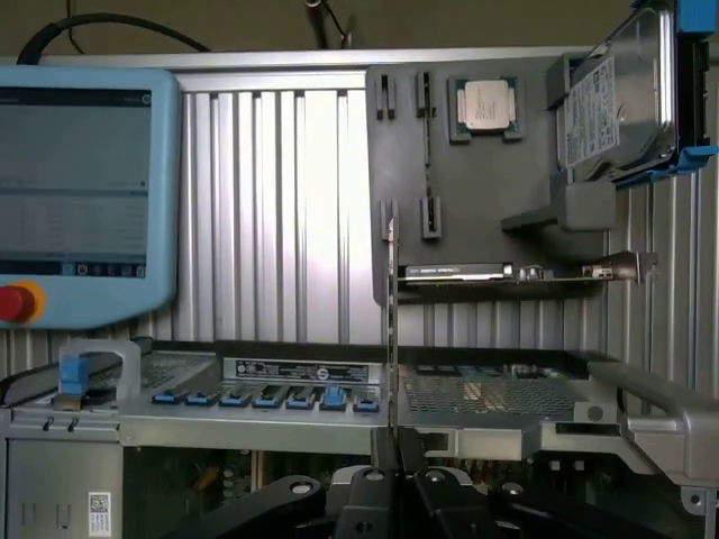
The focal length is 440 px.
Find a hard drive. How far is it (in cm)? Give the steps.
Location: (618, 112)
Edge pixels: (613, 33), (618, 180)
Span in pixels = sqrt((618 - 613)**2 + (180 - 33)**2) = 147 px
True span ~ 9.9 cm
Depth = focal length * true span / span in pixels = 440 * 9.9 / 147 = 29.6 cm
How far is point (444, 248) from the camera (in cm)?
39.8
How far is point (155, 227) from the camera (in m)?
0.378
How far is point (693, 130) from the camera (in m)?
0.245
